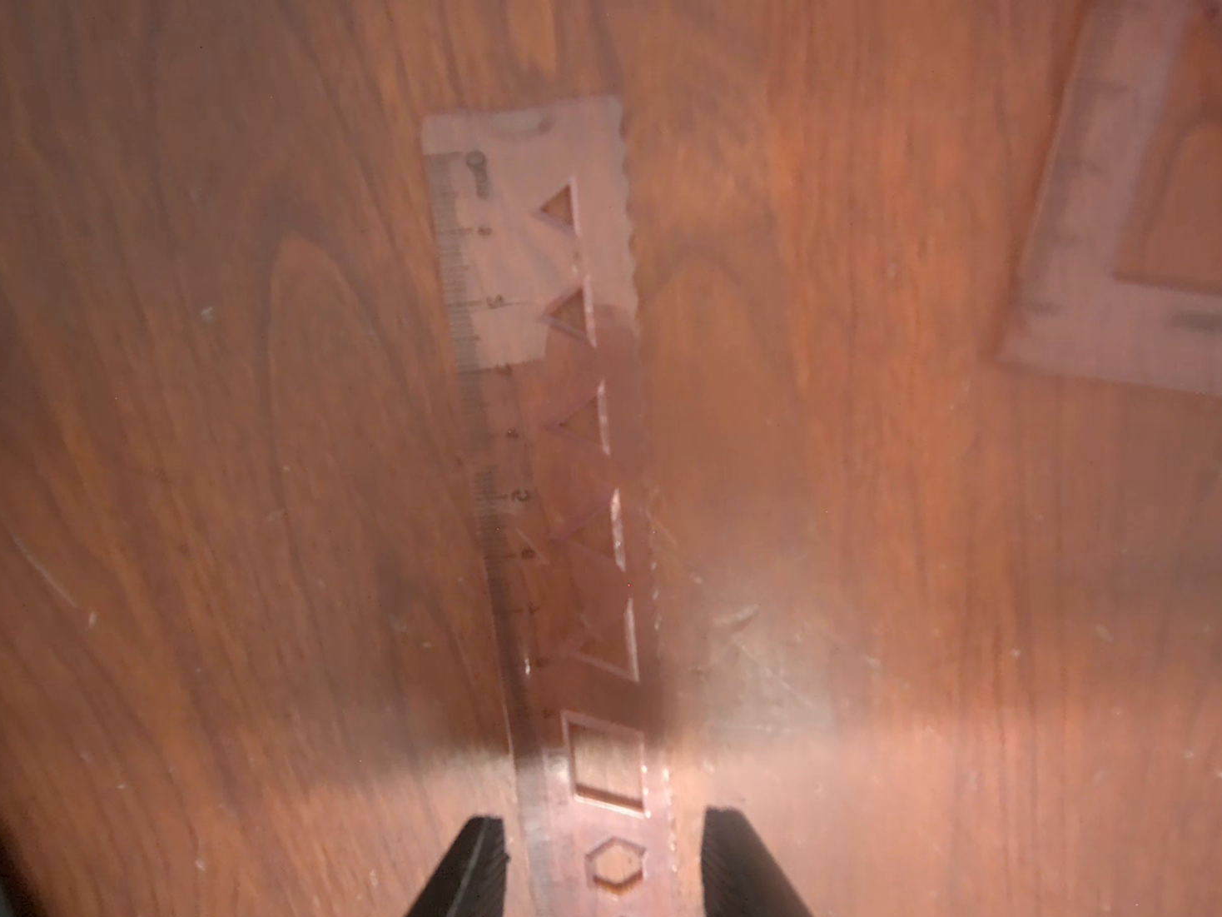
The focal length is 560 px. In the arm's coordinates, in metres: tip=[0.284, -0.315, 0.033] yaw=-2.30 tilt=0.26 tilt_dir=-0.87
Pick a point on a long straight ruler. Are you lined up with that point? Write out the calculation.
Long straight ruler: at (524, 171)
Spot straight below the gripper: (608, 747)
Offset right in the image ≈ -0.013 m
Offset up in the image ≈ 0.100 m
Image right, in the arm's axes = (cos(yaw), sin(yaw)) = (cos(-2.30), sin(-2.30)) = (-0.666, -0.746)
Image up, in the arm's axes = (-sin(yaw), cos(yaw)) = (0.746, -0.666)
Move = offset right * image right + offset up * image up = -0.013 * (-0.666, -0.746) + 0.100 * (0.746, -0.666) = (0.083, -0.057) m
Goal = tip + move = (0.284, -0.315) + (0.083, -0.057) = (0.367, -0.372) m
Distance to move = sqrt(0.083^2 + (-0.057)^2) = 0.101 m
Lined up (within 0.02 m)? 0.101 >= 0.02, so no
